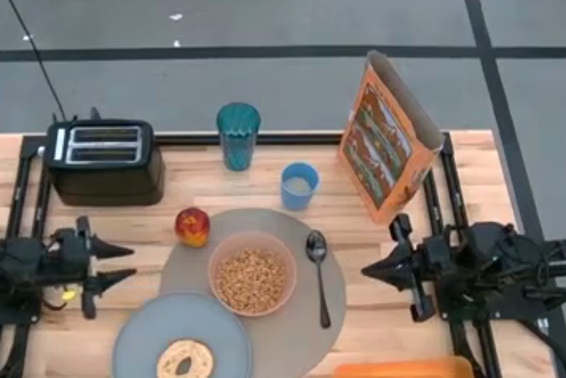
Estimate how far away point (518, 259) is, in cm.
85.3
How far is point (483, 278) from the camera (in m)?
0.904
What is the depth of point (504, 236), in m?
0.788
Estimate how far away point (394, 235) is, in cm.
91.9
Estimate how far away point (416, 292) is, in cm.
84.5
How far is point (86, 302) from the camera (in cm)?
84.4
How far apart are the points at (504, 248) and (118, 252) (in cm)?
64.3
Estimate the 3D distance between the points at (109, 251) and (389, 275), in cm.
49.2
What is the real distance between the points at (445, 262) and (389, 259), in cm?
9.6
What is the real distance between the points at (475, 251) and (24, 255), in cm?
70.8
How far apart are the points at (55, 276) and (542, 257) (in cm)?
82.9
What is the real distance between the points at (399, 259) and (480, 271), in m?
0.140
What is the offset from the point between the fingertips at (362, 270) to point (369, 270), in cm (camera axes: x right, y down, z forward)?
0.9, -0.1, -0.6
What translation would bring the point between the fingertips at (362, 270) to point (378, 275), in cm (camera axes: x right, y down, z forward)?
2.4, 0.7, -0.9
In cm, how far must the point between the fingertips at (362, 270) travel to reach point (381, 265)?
3.3
